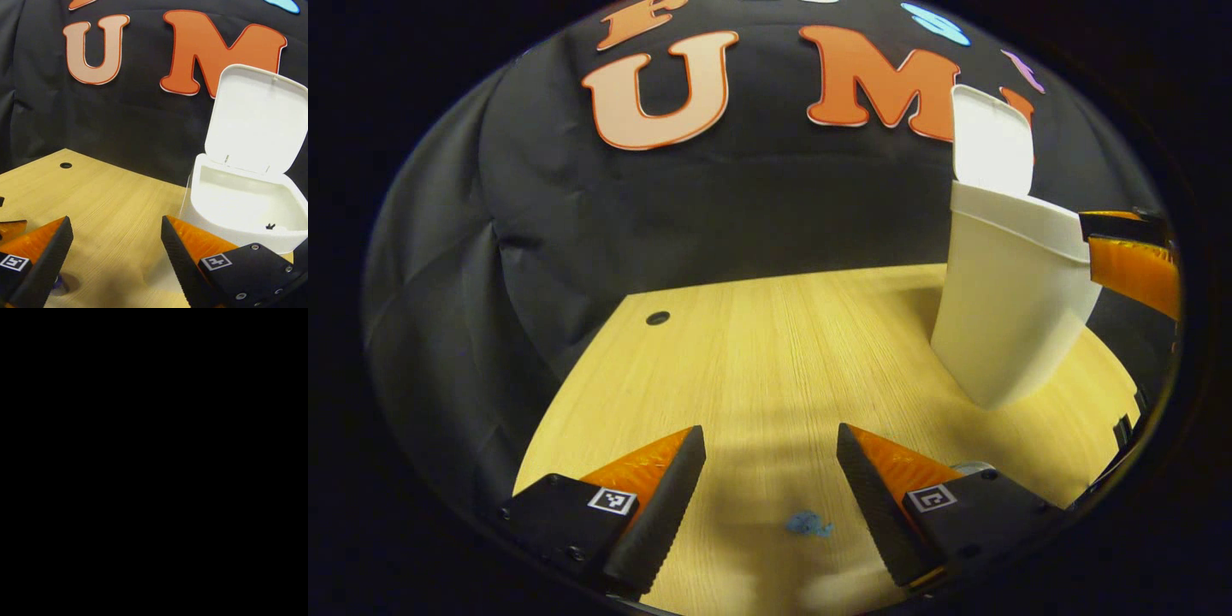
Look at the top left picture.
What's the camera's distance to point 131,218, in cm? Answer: Roughly 44.7 cm.
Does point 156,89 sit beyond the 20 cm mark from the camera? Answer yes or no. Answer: yes
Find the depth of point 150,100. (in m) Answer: I'd estimate 0.516 m.
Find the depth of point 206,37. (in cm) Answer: The depth is 36.7 cm.
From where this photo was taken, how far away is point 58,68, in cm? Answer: Close to 55.4 cm.
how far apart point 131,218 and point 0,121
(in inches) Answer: I get 26.6 in.
